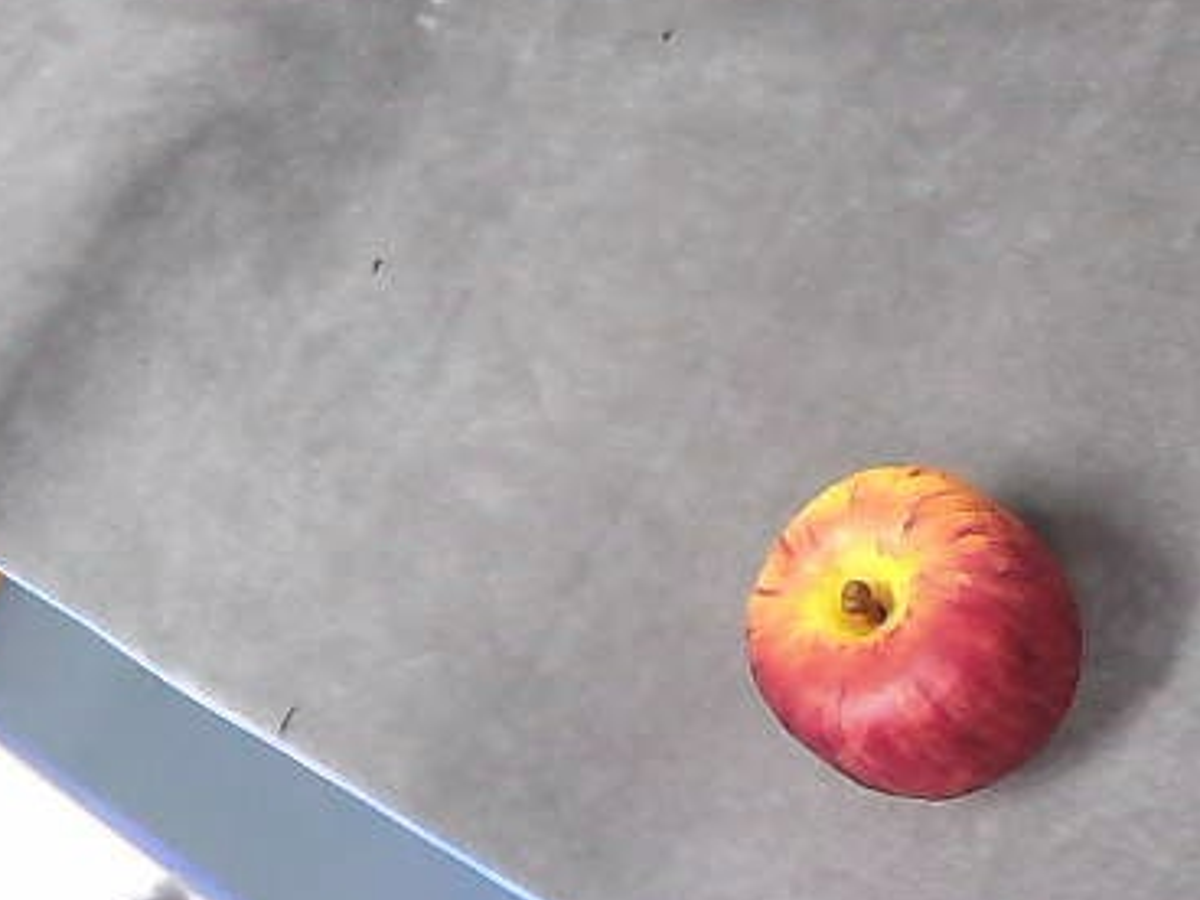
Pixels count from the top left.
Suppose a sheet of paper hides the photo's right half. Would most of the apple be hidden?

Yes.

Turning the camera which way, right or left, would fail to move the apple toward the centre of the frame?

Left.

